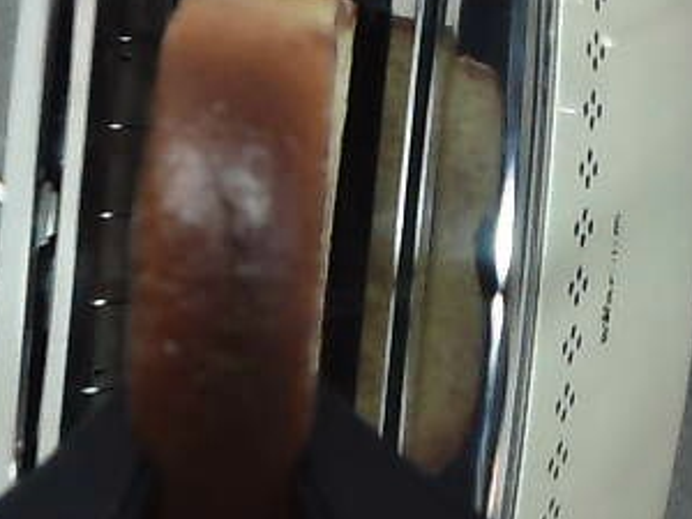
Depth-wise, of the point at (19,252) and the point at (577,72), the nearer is the point at (577,72).
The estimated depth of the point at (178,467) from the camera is 0.096 meters.
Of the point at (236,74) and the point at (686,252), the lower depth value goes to the point at (236,74).
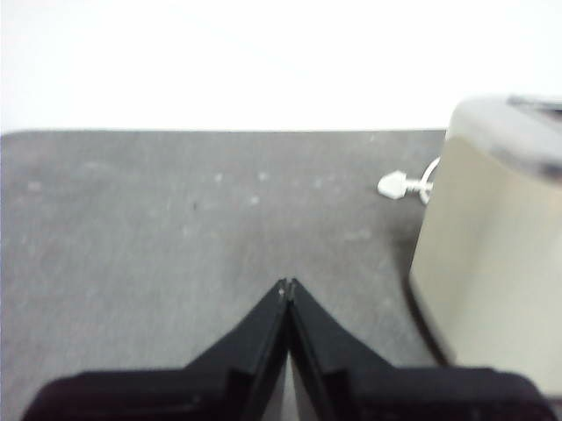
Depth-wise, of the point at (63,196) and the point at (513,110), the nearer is the point at (513,110).
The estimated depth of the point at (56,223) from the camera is 0.459 meters.
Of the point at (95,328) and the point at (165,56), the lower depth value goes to the point at (95,328).
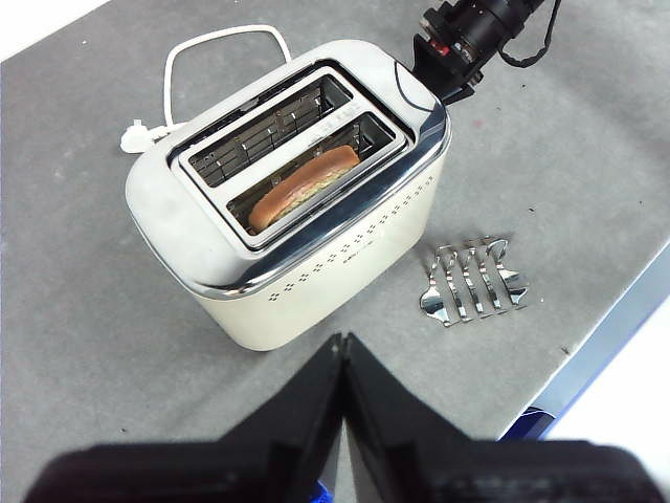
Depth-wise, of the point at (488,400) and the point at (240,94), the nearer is the point at (240,94).
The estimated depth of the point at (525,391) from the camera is 0.464 meters.
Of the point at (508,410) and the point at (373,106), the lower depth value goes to the point at (373,106).
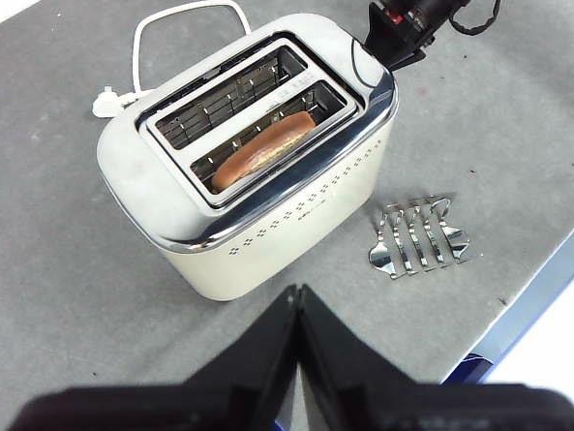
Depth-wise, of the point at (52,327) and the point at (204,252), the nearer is the point at (204,252).
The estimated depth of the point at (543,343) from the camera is 0.467 meters.
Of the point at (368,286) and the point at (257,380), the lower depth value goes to the point at (257,380).
